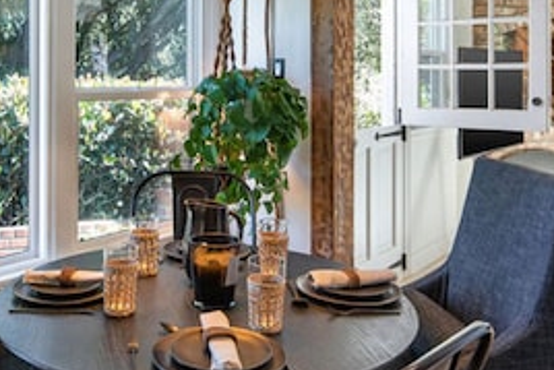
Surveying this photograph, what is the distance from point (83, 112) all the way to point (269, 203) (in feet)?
3.20

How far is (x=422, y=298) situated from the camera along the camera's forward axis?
2.17 meters

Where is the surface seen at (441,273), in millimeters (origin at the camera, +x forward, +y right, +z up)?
(2305, 500, -269)

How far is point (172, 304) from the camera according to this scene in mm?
1790

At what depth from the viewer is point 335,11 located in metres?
3.53

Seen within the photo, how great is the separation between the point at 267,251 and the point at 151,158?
1.70 meters

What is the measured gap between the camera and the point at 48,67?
9.47 feet

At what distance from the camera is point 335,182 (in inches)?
142

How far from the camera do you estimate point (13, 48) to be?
2.82 meters

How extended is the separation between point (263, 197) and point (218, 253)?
170cm

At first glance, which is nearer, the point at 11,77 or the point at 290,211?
the point at 11,77

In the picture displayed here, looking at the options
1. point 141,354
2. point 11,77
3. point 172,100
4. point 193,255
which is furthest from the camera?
point 172,100

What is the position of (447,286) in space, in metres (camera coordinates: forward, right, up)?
(2.26, 0.51, -0.30)

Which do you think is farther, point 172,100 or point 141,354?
point 172,100

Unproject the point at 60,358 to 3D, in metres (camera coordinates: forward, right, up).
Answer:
(1.43, -0.44, -0.35)

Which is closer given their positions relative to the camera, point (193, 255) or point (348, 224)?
point (193, 255)

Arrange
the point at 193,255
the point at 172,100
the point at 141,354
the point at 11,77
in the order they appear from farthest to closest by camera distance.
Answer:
the point at 172,100 > the point at 11,77 > the point at 193,255 > the point at 141,354

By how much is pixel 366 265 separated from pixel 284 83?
1.69 meters

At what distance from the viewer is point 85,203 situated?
319 cm

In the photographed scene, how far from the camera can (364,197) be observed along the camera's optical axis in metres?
4.42

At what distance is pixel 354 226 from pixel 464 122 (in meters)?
1.14

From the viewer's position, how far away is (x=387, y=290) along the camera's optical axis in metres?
1.88

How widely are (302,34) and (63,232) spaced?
1.54 meters
